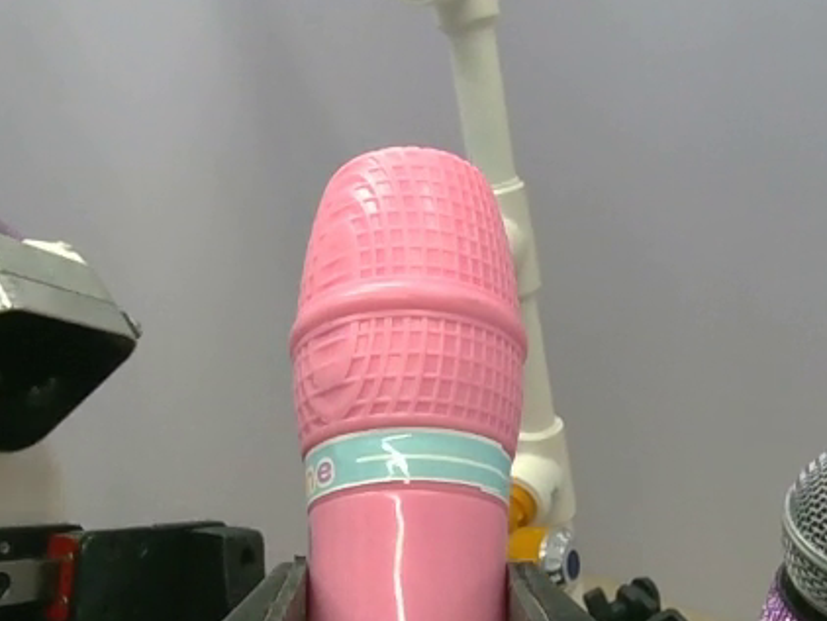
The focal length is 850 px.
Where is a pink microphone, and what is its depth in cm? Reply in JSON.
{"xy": [410, 343], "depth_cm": 12.8}
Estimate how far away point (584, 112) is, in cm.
72.2
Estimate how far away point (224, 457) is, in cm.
65.8
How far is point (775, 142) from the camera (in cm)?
62.1
